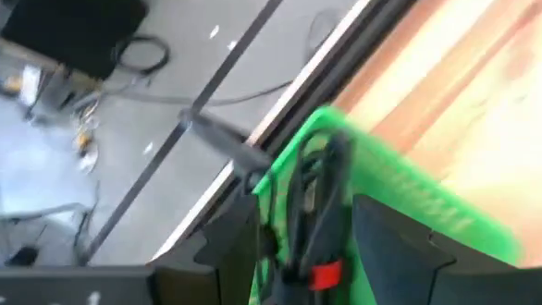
side shift to align with the red tag near 324,272 (centimeters) ... 1 right
the red tag near 324,272 camera depth (centimeters) ... 15
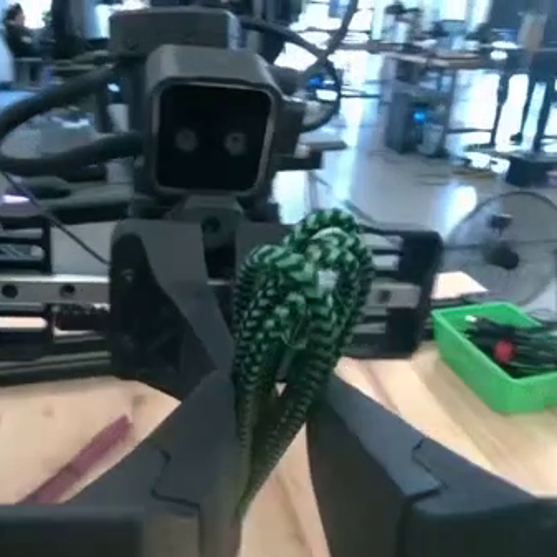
the coil near 261,394 camera depth (centimeters) ... 10
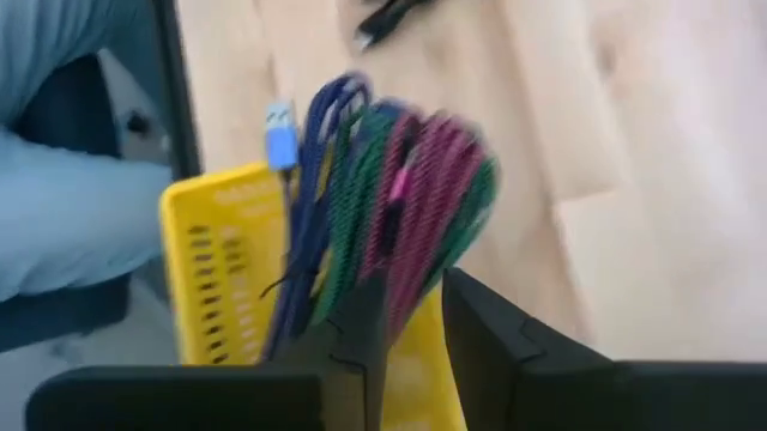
the yellow basket near 228,263 camera depth (centimeters) ... 21
